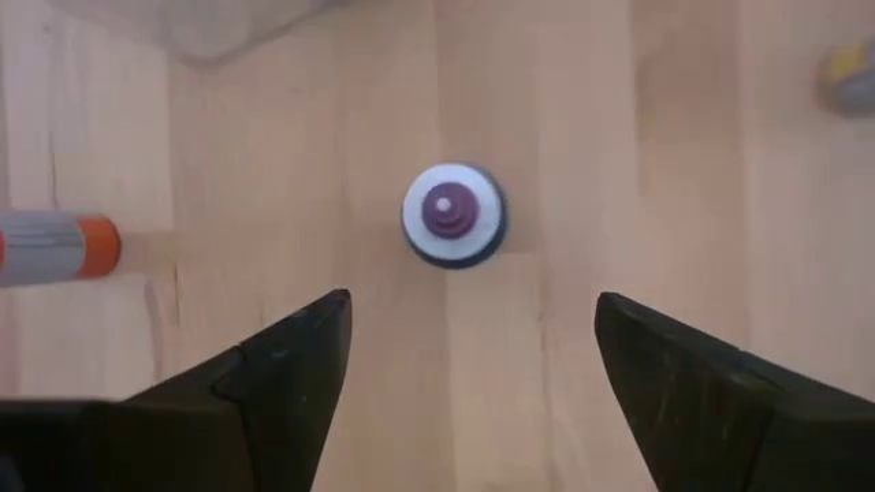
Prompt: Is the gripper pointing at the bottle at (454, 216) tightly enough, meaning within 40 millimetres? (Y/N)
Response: Y

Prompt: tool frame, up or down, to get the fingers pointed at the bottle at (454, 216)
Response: up

